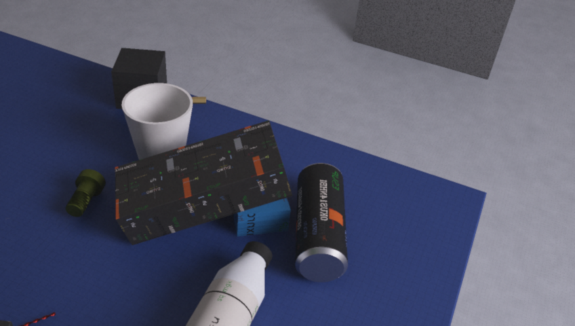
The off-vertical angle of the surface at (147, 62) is 90 degrees.
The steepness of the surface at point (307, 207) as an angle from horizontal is 40 degrees.
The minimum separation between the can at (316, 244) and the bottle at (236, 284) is 2.4 cm.
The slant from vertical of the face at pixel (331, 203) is 72 degrees.
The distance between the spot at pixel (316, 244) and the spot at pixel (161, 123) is 22.5 cm.
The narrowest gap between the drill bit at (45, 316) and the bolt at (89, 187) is 11.9 cm.
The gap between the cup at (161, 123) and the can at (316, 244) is 14.3 cm.
